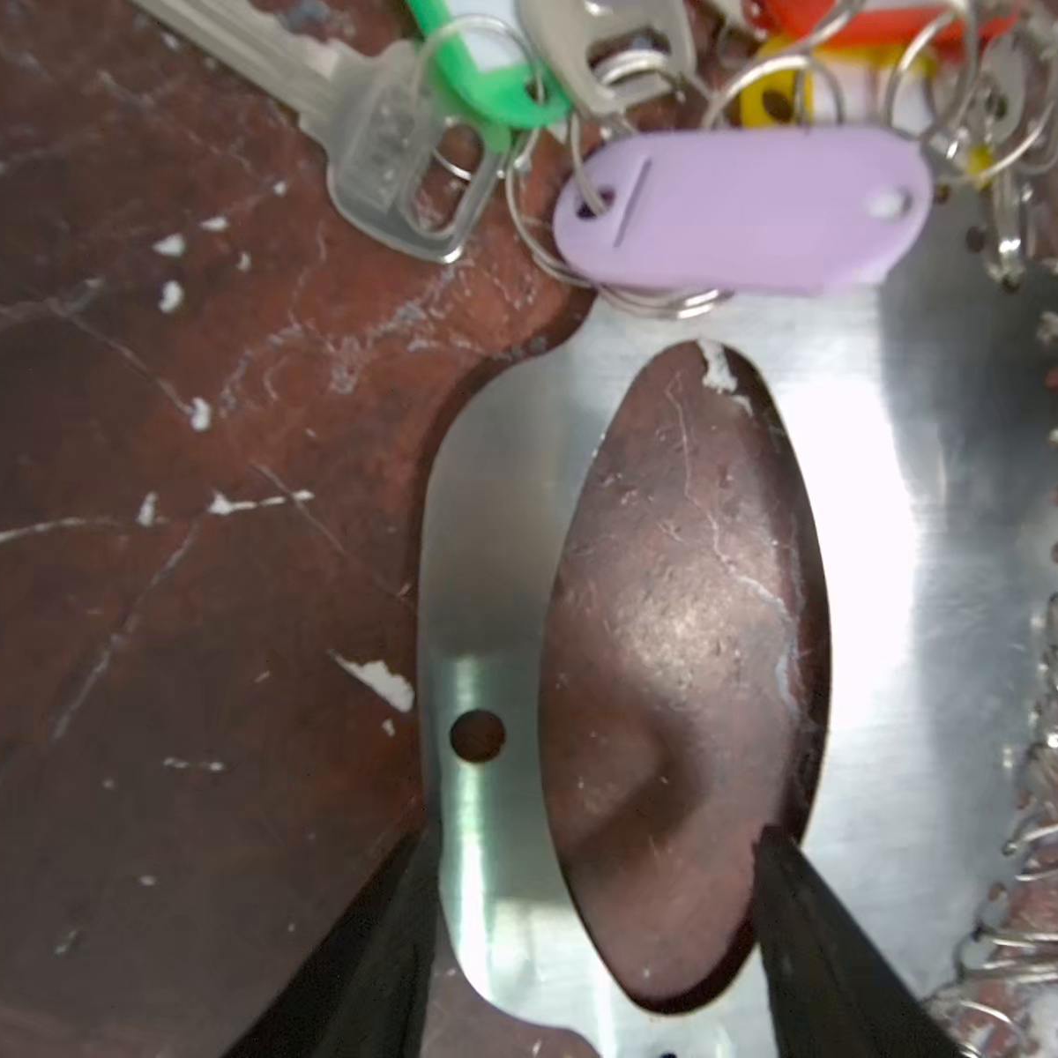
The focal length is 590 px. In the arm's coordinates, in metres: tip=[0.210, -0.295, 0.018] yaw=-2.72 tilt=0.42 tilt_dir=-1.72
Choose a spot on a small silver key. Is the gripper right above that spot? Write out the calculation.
Small silver key: at (377, 122)
Where the gripper would land: (575, 828)
Gap right in the picture ≈ -0.028 m
Gap up in the picture ≈ 0.104 m
Picture right, in the arm's axes = (cos(yaw), sin(yaw)) = (cos(-2.72), sin(-2.72)) = (-0.912, -0.409)
Picture up, in the arm's axes = (-sin(yaw), cos(yaw)) = (0.409, -0.912)
Move = gap right * picture right + gap up * picture up = -0.028 * (-0.912, -0.409) + 0.104 * (0.409, -0.912) = (0.068, -0.083) m
Goal = tip + move = (0.210, -0.295) + (0.068, -0.083) = (0.278, -0.378) m
Distance to move = sqrt(0.068^2 + (-0.083)^2) = 0.107 m
Lined up (within 0.02 m)? 0.107 >= 0.02, so no
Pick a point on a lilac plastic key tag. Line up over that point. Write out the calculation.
Lilac plastic key tag: at (771, 211)
Where the gripper would land: (575, 828)
Gap right in the picture ≈ 0.019 m
Gap up in the picture ≈ 0.090 m
Picture right, in the arm's axes = (cos(yaw), sin(yaw)) = (cos(-2.72), sin(-2.72)) = (-0.912, -0.409)
Picture up, in the arm's axes = (-sin(yaw), cos(yaw)) = (0.409, -0.912)
Move = gap right * picture right + gap up * picture up = 0.019 * (-0.912, -0.409) + 0.090 * (0.409, -0.912) = (0.019, -0.090) m
Goal = tip + move = (0.210, -0.295) + (0.019, -0.090) = (0.229, -0.385) m
Distance to move = sqrt(0.019^2 + (-0.090)^2) = 0.092 m
Lined up before the move (within 0.02 m)? 0.092 >= 0.02, so no
